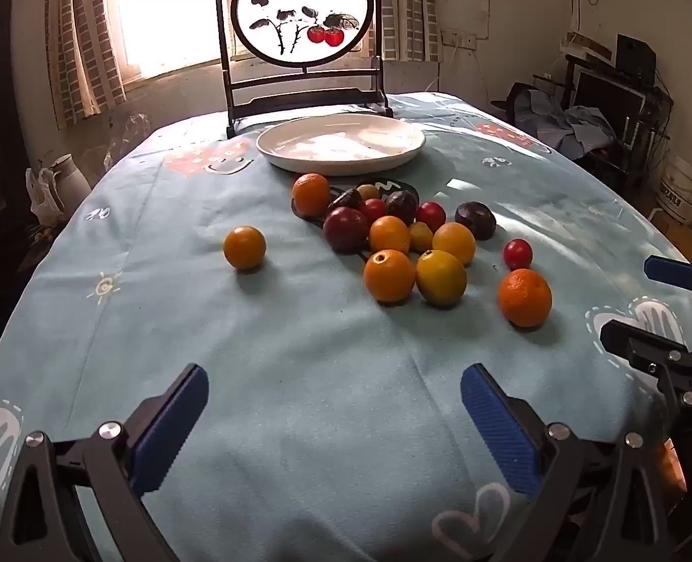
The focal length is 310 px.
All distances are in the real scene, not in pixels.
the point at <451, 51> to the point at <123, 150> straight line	146.6 centimeters
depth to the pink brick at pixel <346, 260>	pink brick not visible
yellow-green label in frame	no
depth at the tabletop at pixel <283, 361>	19.3 centimeters
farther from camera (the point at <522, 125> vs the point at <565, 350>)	the point at <522, 125>
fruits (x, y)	<399, 239>
